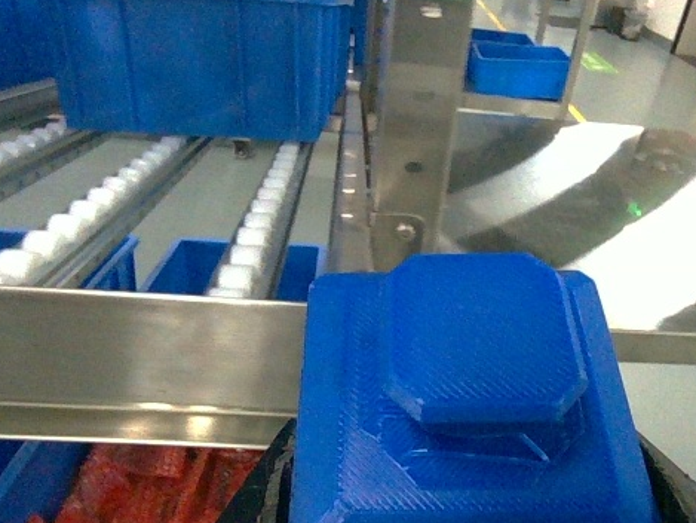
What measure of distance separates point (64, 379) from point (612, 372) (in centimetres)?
32.9

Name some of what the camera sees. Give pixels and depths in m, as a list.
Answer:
- roller shelf [129,199]: 0.572 m

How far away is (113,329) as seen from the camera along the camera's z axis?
325 mm

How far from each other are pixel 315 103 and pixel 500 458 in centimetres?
70.5

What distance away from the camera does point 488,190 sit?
30.49 inches

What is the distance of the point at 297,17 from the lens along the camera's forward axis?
69.3cm

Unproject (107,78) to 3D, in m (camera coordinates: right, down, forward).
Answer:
(-0.279, -0.213, 0.739)

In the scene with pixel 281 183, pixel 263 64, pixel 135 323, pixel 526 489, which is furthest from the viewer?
pixel 263 64

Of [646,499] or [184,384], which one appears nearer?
[646,499]

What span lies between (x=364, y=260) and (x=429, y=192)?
0.07m

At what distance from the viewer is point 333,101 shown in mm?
804

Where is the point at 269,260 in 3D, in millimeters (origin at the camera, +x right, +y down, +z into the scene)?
(-59, 0, 459)

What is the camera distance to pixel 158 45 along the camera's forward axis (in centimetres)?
71.9

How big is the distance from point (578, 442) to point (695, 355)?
0.56m

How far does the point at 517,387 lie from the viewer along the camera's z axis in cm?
6.2

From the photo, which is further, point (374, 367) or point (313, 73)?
point (313, 73)

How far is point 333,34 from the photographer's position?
0.75m

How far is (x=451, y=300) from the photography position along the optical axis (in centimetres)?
7.2
